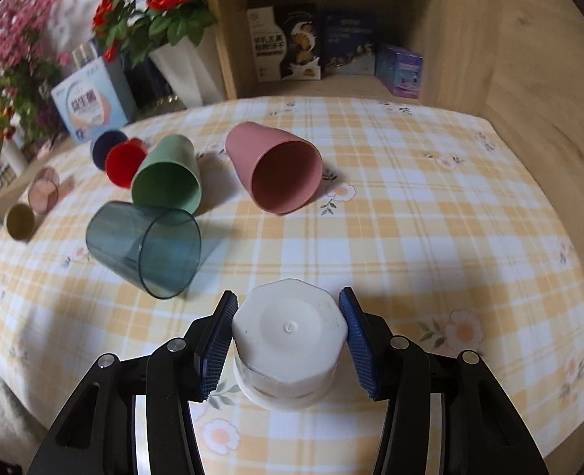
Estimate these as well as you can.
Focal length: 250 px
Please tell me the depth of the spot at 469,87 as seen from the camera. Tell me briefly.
The spot at 469,87 is at a depth of 0.338 metres.
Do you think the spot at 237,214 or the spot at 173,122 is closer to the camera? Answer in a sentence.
Checking the spot at 237,214 against the spot at 173,122, the one with less depth is the spot at 237,214.
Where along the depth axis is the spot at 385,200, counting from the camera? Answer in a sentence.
In camera coordinates, the spot at 385,200 has a depth of 0.235 metres.
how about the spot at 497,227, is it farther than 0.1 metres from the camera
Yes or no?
Yes
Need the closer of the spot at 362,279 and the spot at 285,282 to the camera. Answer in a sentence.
Of the spot at 362,279 and the spot at 285,282, the one in front from the camera's view is the spot at 285,282.
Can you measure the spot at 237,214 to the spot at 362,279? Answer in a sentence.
Between the spot at 237,214 and the spot at 362,279, the distance is 0.131 metres.
